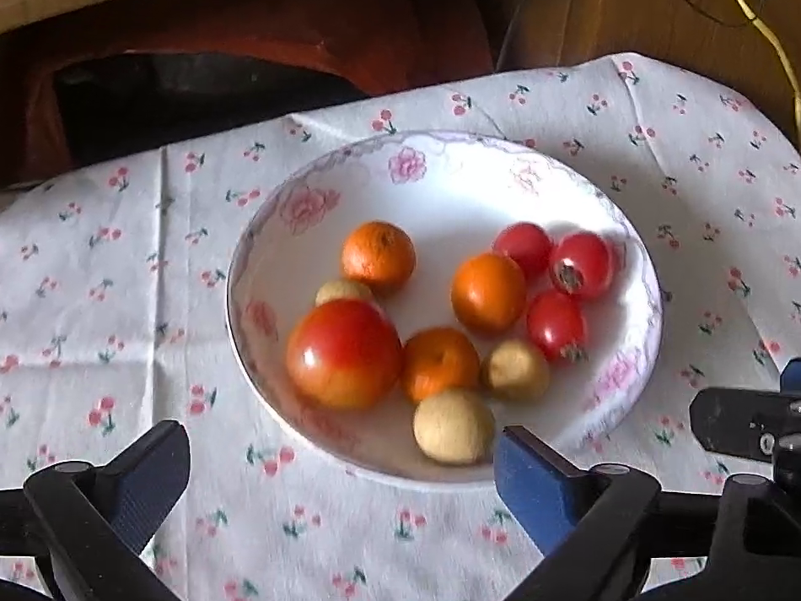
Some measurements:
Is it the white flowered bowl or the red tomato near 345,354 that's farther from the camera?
white flowered bowl
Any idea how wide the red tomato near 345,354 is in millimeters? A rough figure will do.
43
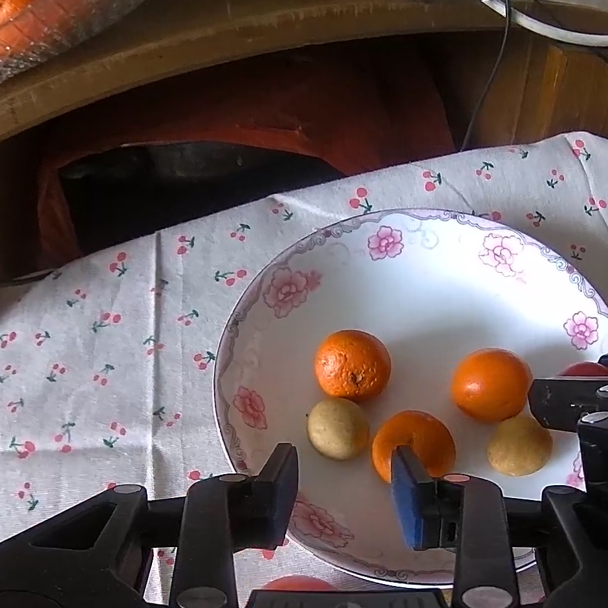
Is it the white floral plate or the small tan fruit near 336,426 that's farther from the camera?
white floral plate
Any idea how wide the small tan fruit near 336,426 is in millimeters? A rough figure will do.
25
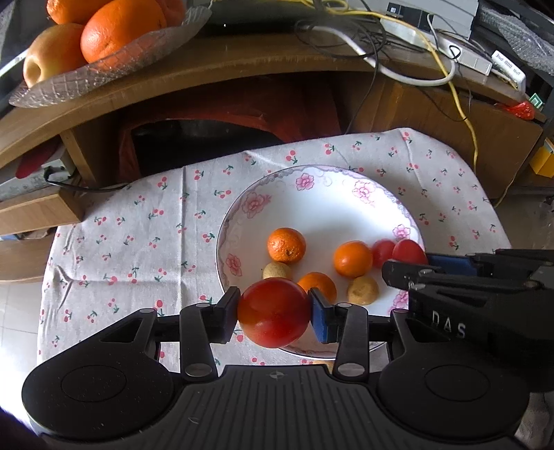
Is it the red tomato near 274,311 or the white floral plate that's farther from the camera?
white floral plate
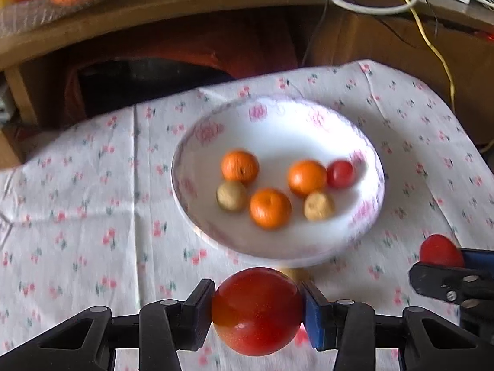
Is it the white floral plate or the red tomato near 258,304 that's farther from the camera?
white floral plate
